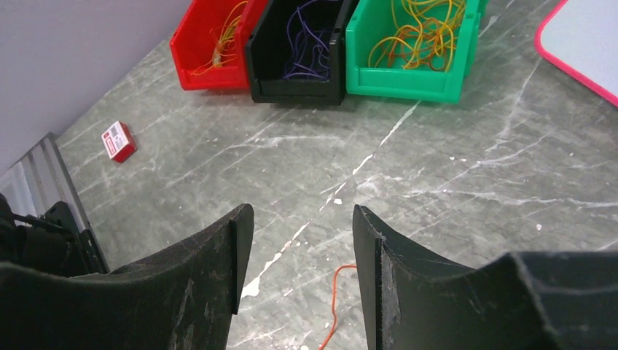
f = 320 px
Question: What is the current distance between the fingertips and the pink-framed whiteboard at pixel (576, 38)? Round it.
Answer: 32 cm

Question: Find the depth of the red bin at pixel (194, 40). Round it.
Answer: 47 cm

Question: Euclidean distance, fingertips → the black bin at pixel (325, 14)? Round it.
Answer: 35 cm

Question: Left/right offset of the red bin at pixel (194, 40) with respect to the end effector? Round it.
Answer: Left by 18 cm

